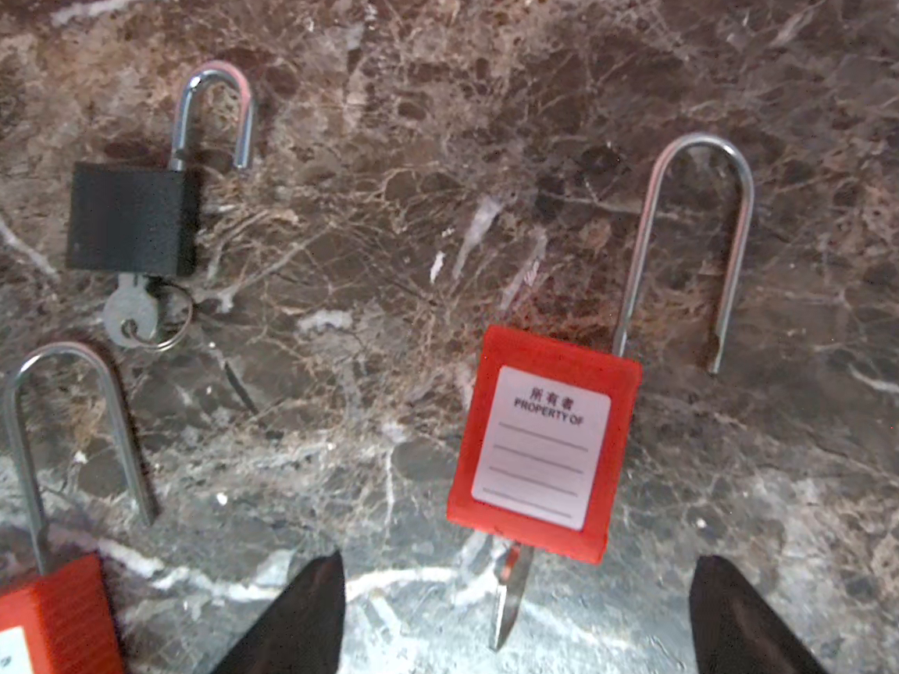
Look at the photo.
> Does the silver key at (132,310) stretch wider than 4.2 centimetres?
nope
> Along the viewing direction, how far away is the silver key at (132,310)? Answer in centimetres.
15.1 centimetres
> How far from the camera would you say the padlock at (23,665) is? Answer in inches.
5.4 inches
